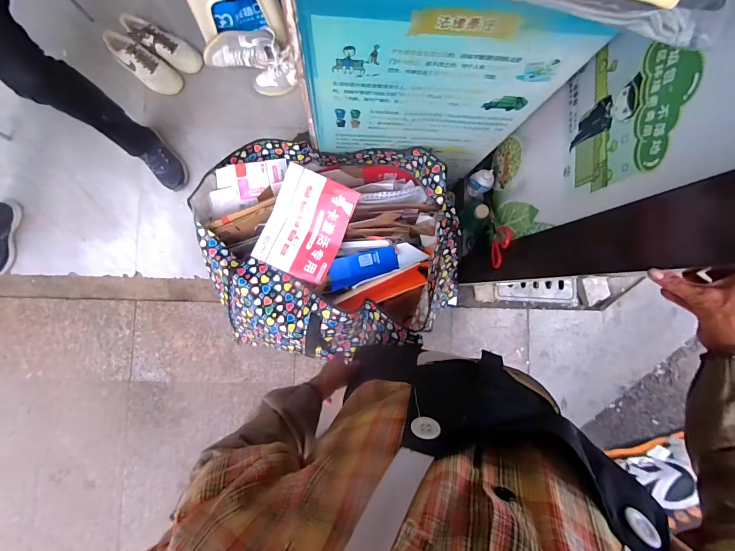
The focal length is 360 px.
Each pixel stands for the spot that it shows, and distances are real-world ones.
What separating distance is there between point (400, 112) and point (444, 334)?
86.1 centimetres

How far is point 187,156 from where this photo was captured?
128.4cm

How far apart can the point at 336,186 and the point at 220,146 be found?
0.67 metres

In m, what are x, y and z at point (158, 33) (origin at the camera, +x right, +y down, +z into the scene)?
(-0.731, -0.844, 1.213)

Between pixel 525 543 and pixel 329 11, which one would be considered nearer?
pixel 525 543

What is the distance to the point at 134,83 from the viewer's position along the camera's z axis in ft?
4.32

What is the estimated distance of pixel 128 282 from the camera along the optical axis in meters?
1.27

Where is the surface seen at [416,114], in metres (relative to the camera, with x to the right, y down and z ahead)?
(0.107, -0.355, 0.778)

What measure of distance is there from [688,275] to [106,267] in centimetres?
157.8

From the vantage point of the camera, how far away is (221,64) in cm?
121.5

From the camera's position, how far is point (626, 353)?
1404 mm

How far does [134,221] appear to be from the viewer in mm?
1302

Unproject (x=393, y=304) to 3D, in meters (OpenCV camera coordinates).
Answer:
(0.073, 0.080, 1.019)

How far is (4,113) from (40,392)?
100.1 cm

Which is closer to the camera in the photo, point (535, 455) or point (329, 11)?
point (535, 455)

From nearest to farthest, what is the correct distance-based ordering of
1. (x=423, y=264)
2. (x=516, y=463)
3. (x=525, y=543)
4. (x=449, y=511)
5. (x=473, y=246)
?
(x=525, y=543) < (x=449, y=511) < (x=516, y=463) < (x=423, y=264) < (x=473, y=246)

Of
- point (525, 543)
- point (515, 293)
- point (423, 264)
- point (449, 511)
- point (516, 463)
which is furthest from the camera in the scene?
point (515, 293)

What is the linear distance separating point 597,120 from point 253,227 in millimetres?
841

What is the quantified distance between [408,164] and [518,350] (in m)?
0.83

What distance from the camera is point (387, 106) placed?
0.75 metres

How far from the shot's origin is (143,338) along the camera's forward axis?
1.26 meters

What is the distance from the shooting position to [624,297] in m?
1.39
